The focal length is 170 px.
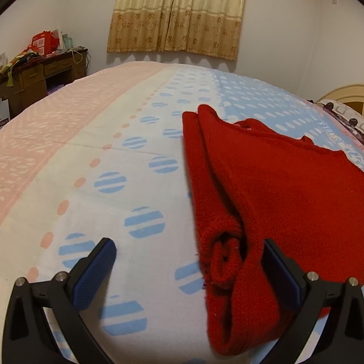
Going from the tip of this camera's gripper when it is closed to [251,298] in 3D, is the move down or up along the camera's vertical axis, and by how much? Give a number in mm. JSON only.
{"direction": "down", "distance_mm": 20}

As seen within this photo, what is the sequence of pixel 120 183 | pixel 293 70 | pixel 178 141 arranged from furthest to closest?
1. pixel 293 70
2. pixel 178 141
3. pixel 120 183

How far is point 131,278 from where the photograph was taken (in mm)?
93

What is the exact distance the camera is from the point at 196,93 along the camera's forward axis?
15.65 inches

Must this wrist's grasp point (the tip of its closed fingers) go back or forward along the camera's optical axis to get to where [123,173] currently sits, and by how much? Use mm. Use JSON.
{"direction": "forward", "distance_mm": 34}

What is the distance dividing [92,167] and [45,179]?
5.6 centimetres

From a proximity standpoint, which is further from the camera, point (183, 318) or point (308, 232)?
point (308, 232)

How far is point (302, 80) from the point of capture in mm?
1568

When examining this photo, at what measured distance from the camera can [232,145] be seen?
0.166 m

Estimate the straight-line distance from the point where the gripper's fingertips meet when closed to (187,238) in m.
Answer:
0.008

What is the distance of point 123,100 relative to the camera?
0.312 metres

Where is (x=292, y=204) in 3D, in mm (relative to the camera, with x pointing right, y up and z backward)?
(96, -18, -125)

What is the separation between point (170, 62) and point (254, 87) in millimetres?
1528

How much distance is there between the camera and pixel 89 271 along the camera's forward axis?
7.1cm

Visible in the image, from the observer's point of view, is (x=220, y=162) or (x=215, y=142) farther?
(x=215, y=142)

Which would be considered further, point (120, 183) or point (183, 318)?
point (120, 183)

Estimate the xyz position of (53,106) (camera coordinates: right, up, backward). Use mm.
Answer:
(-297, 177, -284)

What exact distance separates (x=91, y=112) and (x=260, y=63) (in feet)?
7.169

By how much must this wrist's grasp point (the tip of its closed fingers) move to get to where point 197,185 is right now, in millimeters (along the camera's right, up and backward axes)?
(8, 38, -2)

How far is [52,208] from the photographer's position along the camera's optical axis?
0.387 feet

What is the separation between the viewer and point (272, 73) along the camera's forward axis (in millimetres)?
1627

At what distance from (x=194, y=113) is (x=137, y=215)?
144mm

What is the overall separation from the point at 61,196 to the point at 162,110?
22.9 centimetres

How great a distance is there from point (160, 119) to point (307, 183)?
0.232 metres

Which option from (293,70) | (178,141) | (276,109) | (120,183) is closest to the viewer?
(120,183)

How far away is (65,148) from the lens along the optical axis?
18.1 cm

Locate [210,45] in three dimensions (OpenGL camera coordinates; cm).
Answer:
(30.7, 156.0, -147.3)
